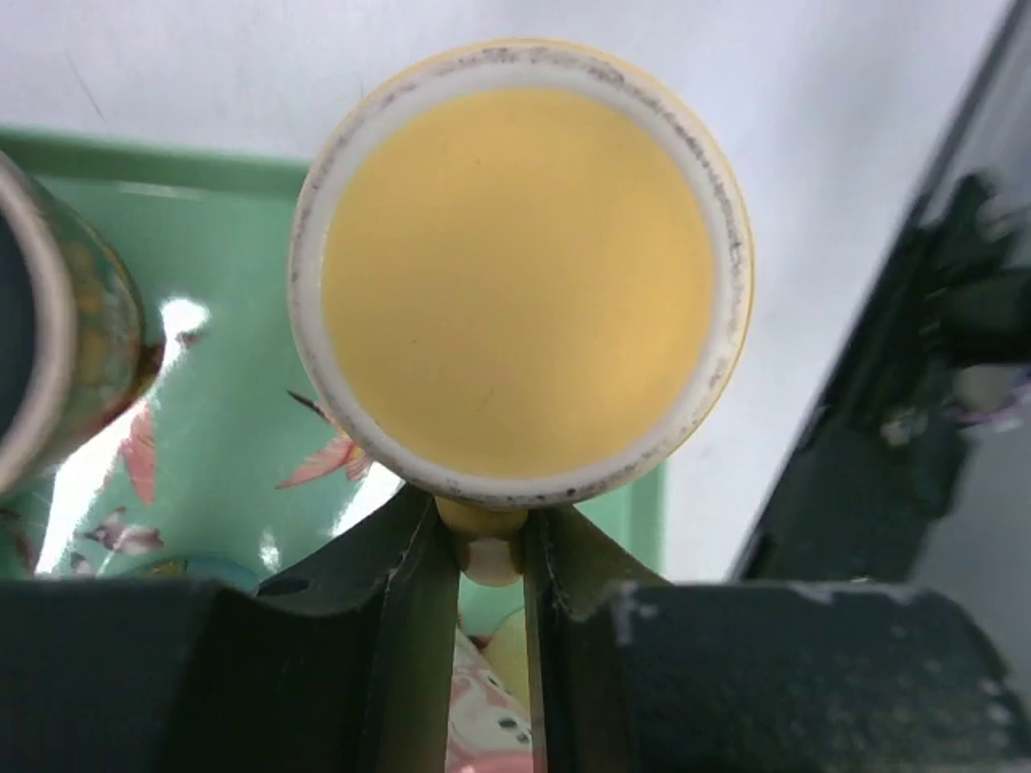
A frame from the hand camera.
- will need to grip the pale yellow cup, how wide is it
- 5.4 cm
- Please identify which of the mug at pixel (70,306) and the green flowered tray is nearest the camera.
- The mug
